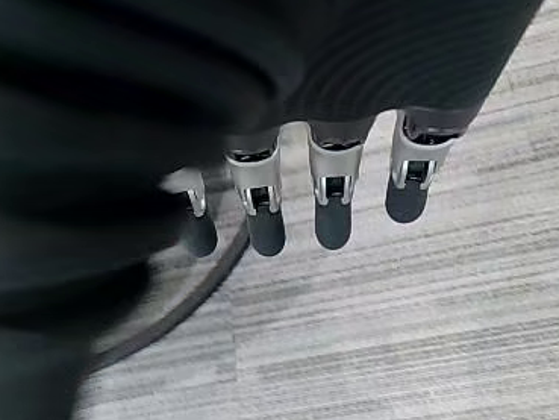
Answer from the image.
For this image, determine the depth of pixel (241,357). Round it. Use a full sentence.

From the lens, pixel (241,357) is about 23 inches away.

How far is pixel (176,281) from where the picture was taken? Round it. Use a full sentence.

From the lens, pixel (176,281) is about 25 inches away.

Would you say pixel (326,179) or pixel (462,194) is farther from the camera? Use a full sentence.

Between pixel (326,179) and pixel (462,194), the greater distance from the camera belongs to pixel (462,194).

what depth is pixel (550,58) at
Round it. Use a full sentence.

Looking through the camera, pixel (550,58) is about 26 inches away.

